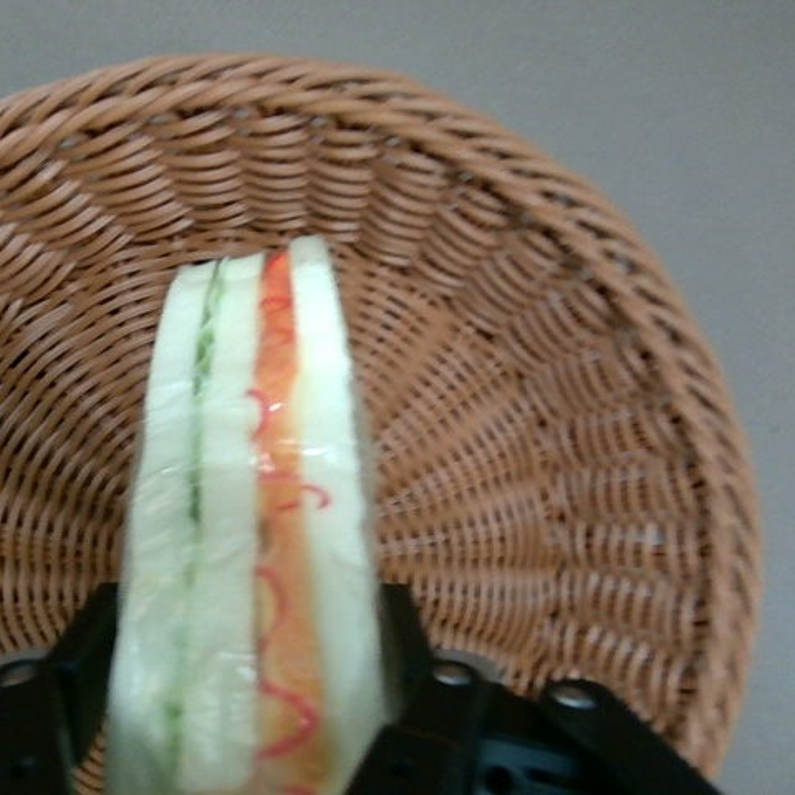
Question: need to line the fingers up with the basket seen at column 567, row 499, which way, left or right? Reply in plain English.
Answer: From the hand's current position, the basket seen at column 567, row 499 is to the right.

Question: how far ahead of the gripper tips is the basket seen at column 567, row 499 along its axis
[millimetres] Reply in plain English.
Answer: In the gripper's forward direction, the gap from the tips to the basket seen at column 567, row 499 measures 56 millimetres.

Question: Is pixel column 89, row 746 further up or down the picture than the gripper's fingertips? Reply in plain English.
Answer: In the picture, pixel column 89, row 746 appears further down.

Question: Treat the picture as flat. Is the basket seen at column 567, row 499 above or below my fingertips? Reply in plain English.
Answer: In the picture, the basket seen at column 567, row 499 is above the fingertips.

